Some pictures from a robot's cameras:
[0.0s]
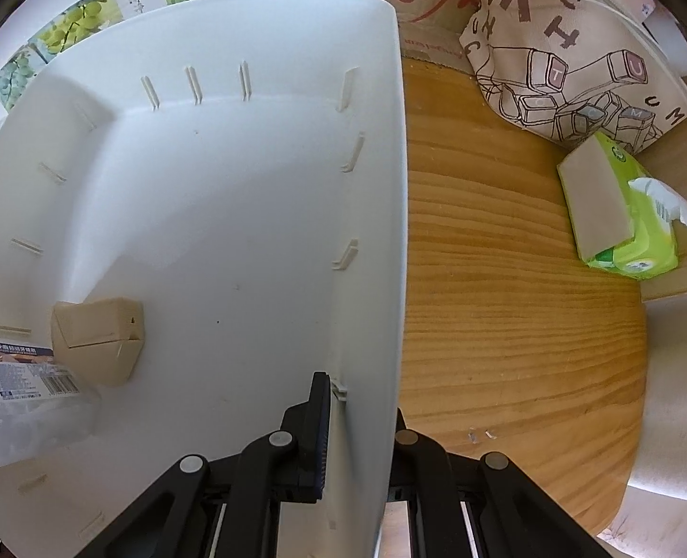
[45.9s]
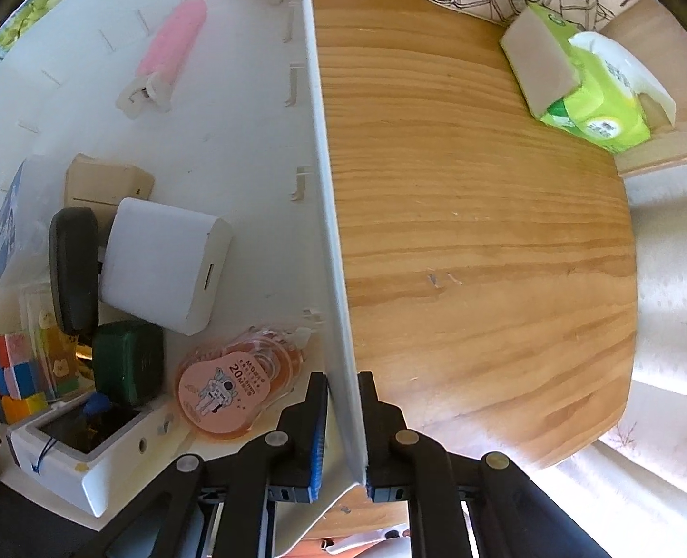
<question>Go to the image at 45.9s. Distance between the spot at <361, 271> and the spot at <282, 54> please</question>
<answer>17.1 cm</answer>
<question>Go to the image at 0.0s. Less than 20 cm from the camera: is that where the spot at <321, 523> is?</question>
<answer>Yes</answer>
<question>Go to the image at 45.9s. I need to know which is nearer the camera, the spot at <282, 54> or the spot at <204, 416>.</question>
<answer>The spot at <204, 416></answer>
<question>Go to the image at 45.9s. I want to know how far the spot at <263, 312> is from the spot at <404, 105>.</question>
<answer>17.6 cm</answer>
